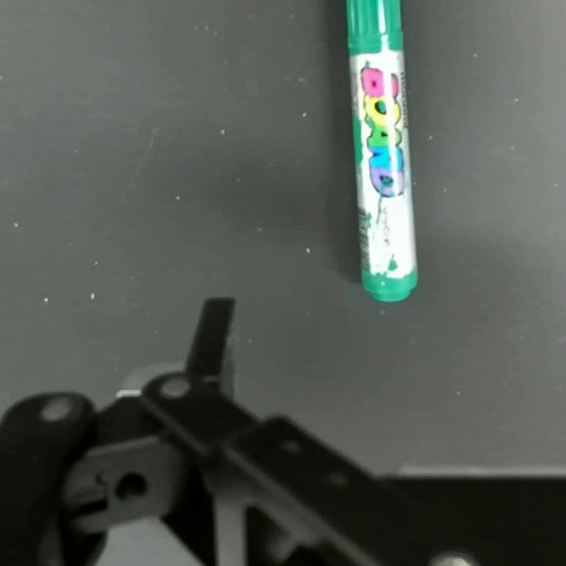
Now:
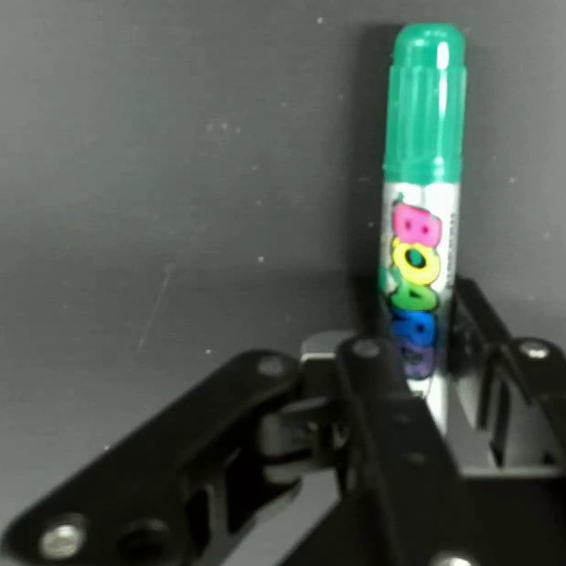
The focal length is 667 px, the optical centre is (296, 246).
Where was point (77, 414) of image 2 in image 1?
[77, 235]
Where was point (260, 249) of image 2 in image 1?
[223, 125]
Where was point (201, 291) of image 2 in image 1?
[177, 152]
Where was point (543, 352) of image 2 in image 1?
on the gripper
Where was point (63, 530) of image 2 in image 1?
on the gripper
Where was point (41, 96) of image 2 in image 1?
out of view
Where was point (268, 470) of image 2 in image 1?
on the gripper
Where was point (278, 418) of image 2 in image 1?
on the gripper
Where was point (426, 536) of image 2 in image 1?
on the gripper
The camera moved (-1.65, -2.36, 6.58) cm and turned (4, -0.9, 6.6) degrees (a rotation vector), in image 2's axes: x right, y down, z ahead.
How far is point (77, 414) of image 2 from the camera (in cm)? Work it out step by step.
In image 1: (77, 235)
Lens distortion: small
Corrected for the turn = (77, 235) rotated by (-4, 0.9, -6.6) degrees = (91, 306)
Parallax in y = 306 - 414 = -108 px
Pixels from centre = 306 - 246 = 60 px
Depth = (focal length * move down - pixels from centre * move ahead) / parallax = (667 * (-2.36) - 60 * 6.58) / (-108) = (-1574.12 - 394.8) / (-108) = -1968.92 / (-108) = 18.2 cm
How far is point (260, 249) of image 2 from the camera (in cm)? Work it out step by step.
In image 1: (223, 125)
Lens distortion: small
Corrected for the turn = (223, 125) rotated by (-4, 0.9, -6.6) degrees = (224, 181)
Parallax in y = 181 - 249 = -68 px
Pixels from centre = 181 - 246 = -65 px
Depth = (focal length * move down - pixels from centre * move ahead) / parallax = (667 * (-2.36) - (-65) * 6.58) / (-68) = (-1574.12 - (-427.7)) / (-68) = -1146.42 / (-68) = 16.9 cm
